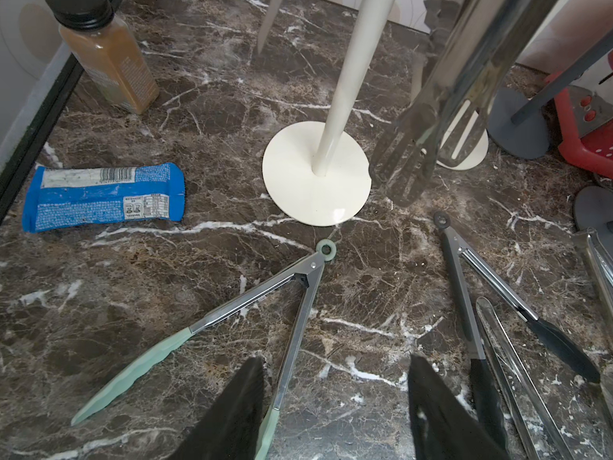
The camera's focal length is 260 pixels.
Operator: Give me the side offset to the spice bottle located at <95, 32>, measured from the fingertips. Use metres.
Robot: Measured left/right from the fingertips, the spice bottle located at <95, 32> sits 0.207 metres to the left.
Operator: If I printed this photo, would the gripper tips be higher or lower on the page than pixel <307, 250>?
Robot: In the photo, the gripper tips appear lower than pixel <307, 250>.
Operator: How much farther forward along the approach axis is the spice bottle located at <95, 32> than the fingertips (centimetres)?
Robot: The gripper's remaining advance to be level with the spice bottle located at <95, 32> is 21.2 centimetres.
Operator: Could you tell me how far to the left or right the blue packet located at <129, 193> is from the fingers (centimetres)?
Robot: The left/right displacement of the blue packet located at <129, 193> relative to the tool tip is 20.6 centimetres to the left.
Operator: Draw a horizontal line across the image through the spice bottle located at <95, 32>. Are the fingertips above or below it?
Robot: In the image, the fingertips are below the spice bottle located at <95, 32>.
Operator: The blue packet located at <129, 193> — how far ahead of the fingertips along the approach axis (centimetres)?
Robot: The fingertips would draw even with the blue packet located at <129, 193> after a forward move of 18.7 centimetres.
